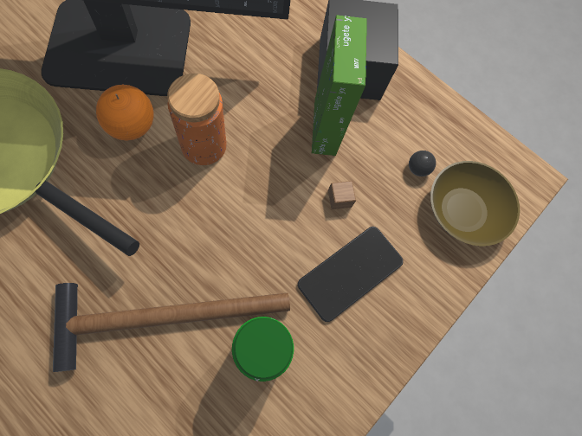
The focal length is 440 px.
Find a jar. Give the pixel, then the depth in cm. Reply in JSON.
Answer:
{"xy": [197, 118], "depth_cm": 53.9}

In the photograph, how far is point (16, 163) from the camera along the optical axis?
2.090 ft

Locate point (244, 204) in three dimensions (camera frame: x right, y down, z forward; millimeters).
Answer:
(-69, -20, 654)

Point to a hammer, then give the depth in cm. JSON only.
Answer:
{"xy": [144, 317], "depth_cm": 56.7}

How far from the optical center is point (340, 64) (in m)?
0.52

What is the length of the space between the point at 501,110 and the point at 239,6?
5.181ft

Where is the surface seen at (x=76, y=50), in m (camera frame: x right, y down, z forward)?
(-0.345, -0.269, 0.698)

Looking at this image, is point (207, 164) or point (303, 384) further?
point (207, 164)

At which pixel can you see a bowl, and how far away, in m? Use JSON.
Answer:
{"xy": [475, 203], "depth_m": 0.684}

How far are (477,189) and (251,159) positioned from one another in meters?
0.35

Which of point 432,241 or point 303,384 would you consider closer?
point 303,384

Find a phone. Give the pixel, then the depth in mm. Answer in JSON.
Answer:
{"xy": [350, 273], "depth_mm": 628}

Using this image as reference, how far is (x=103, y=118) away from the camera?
2.003ft

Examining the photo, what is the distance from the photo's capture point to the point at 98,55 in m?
0.70

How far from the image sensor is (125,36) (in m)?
0.70

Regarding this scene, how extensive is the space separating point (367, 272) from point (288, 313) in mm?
126

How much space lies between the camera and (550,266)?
1.67 meters

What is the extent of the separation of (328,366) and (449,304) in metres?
0.20

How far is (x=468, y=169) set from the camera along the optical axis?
2.219 feet

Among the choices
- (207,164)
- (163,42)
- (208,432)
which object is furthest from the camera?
(163,42)

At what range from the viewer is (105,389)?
1.835 ft
